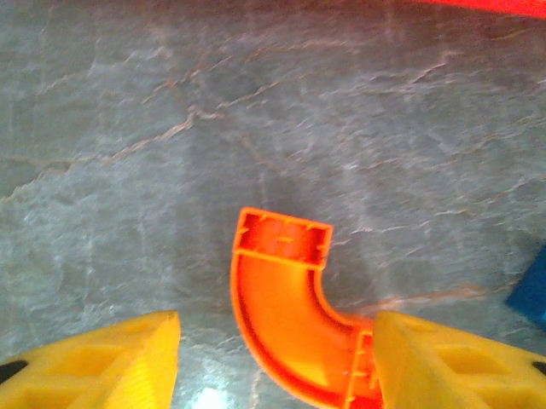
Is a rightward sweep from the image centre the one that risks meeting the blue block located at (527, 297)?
Yes
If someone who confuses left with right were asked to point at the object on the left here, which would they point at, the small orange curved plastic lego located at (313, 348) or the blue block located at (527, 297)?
The blue block
